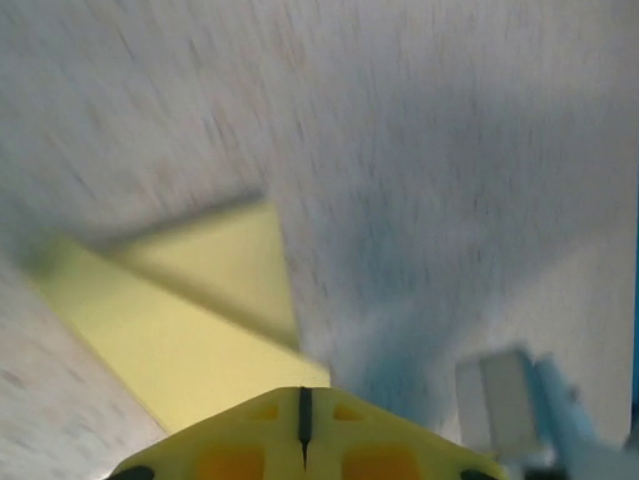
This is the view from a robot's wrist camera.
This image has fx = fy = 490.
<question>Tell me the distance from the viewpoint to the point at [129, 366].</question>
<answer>5.5 inches</answer>
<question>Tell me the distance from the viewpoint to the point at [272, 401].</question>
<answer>3.3 inches</answer>
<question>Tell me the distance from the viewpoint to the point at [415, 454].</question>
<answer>2.7 inches</answer>
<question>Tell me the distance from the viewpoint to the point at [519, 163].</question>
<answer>12.8 inches</answer>
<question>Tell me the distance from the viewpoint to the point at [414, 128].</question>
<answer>9.3 inches</answer>
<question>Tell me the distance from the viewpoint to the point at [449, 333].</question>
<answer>10.7 inches</answer>
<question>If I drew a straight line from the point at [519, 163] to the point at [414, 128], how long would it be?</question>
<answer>4.9 inches</answer>
